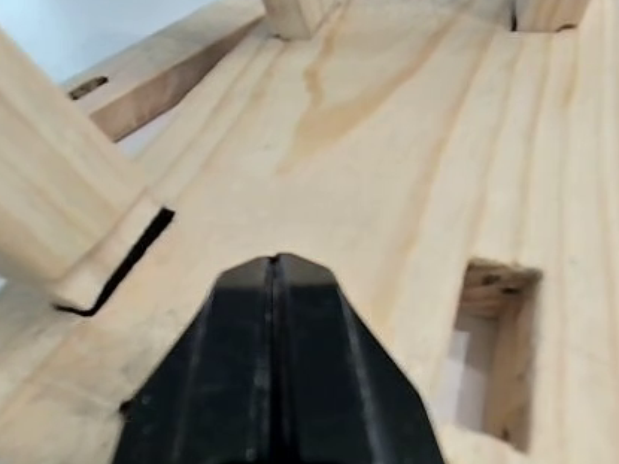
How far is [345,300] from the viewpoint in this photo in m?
0.076

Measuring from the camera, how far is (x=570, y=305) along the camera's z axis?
10.2cm

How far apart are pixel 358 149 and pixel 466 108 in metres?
0.038

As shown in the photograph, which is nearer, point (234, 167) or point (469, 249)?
point (469, 249)

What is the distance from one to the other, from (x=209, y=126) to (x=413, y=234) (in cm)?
9.0

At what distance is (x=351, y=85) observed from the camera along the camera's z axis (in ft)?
0.564

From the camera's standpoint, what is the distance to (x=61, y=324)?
105 mm

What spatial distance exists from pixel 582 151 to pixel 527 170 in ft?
0.062

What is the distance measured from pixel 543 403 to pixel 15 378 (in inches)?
4.36

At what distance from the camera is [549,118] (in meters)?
0.145

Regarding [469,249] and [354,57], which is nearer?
[469,249]

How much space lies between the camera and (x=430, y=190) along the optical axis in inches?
4.97

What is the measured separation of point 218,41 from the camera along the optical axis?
230mm

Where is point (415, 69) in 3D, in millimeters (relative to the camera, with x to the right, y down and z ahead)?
(38, -59, 174)

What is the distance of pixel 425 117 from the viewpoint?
15.1cm

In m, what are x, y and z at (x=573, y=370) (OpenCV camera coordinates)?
(0.050, 0.027, 0.092)

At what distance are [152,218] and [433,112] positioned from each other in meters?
0.094

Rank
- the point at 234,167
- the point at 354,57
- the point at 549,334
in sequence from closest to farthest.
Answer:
1. the point at 549,334
2. the point at 234,167
3. the point at 354,57

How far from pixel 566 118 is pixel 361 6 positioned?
0.114m

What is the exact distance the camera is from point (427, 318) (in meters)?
0.100

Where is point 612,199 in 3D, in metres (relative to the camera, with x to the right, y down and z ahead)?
(0.075, -0.008, 0.123)

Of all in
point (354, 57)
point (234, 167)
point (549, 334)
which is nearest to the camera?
point (549, 334)

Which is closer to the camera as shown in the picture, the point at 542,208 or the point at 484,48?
the point at 542,208
